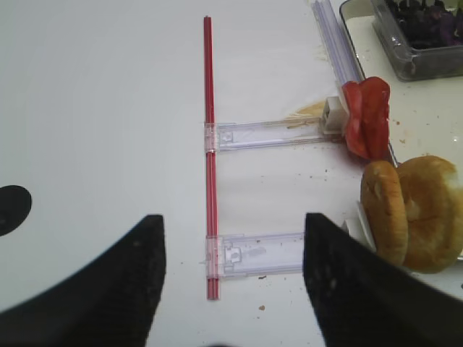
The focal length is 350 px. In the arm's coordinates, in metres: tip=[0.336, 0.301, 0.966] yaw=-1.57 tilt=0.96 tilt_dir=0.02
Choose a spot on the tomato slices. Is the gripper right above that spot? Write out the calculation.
Tomato slices: at (367, 118)
Spot straight below the gripper: (241, 331)
Error right in the image ≈ 0.130 m
Error up in the image ≈ 0.182 m
Image right, in the arm's axes = (cos(yaw), sin(yaw)) = (cos(-1.57), sin(-1.57)) = (0.001, -1.000)
Image up, in the arm's axes = (-sin(yaw), cos(yaw)) = (1.000, 0.001)
Move = error right × image right + error up × image up = 0.130 × (0.001, -1.000) + 0.182 × (1.000, 0.001) = (0.182, -0.130) m
Target = tip + move = (0.336, 0.301) + (0.182, -0.130) = (0.518, 0.171) m
Length of the move = √(0.182² + (-0.130)²) = 0.224 m
Lined up (within 0.02 m)? 0.224 ≥ 0.02, so no
